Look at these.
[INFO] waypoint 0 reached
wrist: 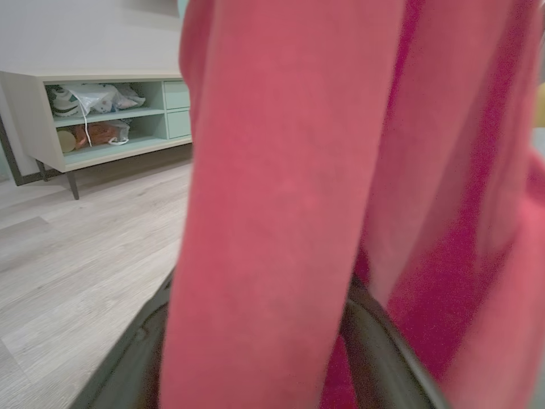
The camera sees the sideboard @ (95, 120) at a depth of 4ft.
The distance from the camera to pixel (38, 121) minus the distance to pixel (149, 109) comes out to -1ft.
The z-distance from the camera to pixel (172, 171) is 5ft.
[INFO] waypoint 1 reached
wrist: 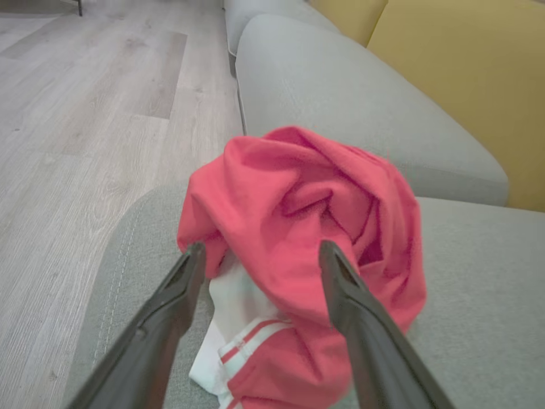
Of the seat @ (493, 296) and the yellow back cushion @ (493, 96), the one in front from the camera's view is the seat.
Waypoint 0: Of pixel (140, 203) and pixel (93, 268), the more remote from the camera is pixel (140, 203).
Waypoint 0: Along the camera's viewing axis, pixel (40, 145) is 4ft out.
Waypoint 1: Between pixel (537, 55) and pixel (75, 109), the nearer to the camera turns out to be pixel (537, 55).
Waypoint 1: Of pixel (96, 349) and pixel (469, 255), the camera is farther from pixel (469, 255).
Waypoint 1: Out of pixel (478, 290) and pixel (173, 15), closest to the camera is pixel (478, 290).
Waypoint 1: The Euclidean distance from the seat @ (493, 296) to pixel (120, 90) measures 4ft.
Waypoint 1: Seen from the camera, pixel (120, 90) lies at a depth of 4ft.
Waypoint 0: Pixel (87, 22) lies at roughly 4ft from the camera.
